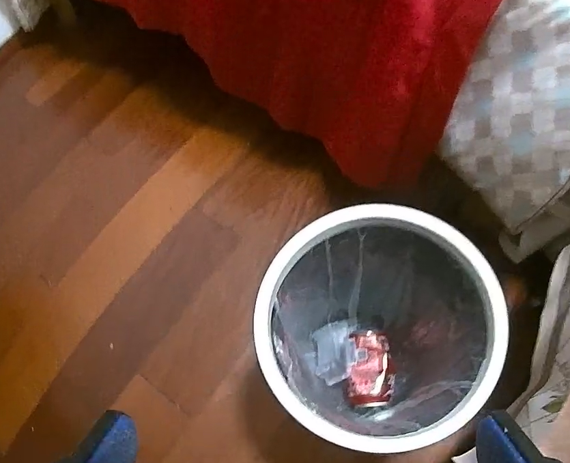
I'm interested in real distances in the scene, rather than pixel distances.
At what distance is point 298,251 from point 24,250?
2.113 ft

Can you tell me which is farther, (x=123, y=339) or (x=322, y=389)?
(x=123, y=339)

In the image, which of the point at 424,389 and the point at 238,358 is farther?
the point at 238,358

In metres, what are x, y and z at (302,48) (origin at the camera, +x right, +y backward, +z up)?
(0.023, -0.573, 0.271)

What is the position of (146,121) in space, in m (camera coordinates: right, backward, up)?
(-0.311, -0.889, 0.253)

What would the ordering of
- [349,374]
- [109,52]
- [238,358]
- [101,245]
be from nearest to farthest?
[349,374] → [238,358] → [101,245] → [109,52]

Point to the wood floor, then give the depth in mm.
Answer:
(63, 266), 727 mm

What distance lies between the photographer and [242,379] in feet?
2.031

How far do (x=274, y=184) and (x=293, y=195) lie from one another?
0.145 feet

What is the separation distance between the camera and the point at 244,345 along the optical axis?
64.5cm

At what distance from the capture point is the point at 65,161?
33.64 inches

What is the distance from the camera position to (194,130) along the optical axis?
0.867m

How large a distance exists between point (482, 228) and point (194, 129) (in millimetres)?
618

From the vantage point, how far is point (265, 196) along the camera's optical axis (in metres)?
0.776

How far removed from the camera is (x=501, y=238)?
0.691m

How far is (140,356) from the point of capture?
64.2cm

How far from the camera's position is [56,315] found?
0.681m

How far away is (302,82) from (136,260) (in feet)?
1.378
